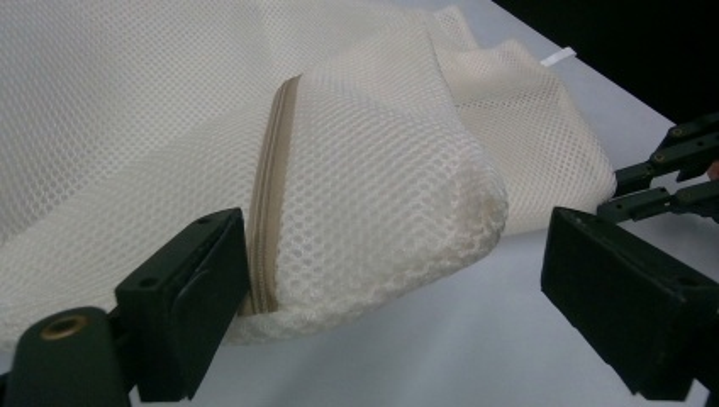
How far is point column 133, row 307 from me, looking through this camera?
approx. 61 millimeters
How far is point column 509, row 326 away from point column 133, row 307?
approx. 212 millimeters
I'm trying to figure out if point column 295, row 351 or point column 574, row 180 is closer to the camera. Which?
point column 295, row 351
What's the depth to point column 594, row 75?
approx. 407 millimeters
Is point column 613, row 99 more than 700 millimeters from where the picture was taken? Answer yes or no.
no
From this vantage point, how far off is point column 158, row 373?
approx. 63 millimeters
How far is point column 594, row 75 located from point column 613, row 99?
approx. 37 millimeters
